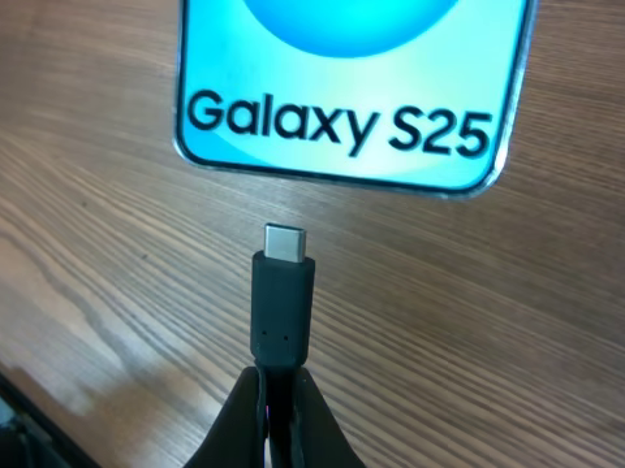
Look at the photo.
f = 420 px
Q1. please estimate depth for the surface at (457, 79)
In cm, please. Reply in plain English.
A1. Measured from the camera, the surface at (457, 79) is 8.5 cm away.

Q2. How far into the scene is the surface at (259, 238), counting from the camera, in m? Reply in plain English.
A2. The z-distance from the camera to the surface at (259, 238) is 0.338 m.

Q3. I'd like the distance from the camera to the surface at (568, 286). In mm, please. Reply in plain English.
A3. The surface at (568, 286) appears at a camera distance of 264 mm.

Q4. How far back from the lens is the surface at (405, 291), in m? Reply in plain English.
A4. Along the camera's viewing axis, the surface at (405, 291) is 0.294 m out.

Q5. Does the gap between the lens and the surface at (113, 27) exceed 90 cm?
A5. No

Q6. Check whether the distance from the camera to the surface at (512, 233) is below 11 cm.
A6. No

